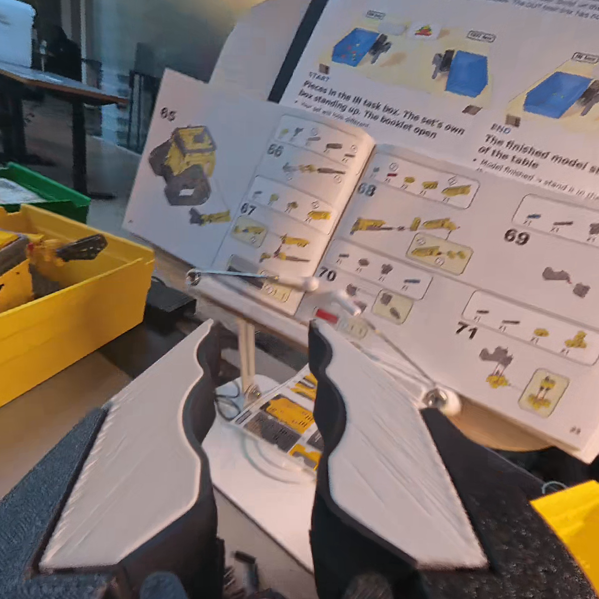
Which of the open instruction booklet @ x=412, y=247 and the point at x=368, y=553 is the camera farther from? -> The open instruction booklet @ x=412, y=247
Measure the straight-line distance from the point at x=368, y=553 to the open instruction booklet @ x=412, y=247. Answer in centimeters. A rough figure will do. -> ~23 centimeters
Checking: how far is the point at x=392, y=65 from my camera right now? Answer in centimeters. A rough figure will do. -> ~30 centimeters
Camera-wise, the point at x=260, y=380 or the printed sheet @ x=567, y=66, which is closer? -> The printed sheet @ x=567, y=66
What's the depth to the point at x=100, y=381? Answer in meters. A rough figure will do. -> ~0.41 meters
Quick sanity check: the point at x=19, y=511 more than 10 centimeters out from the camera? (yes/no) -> No
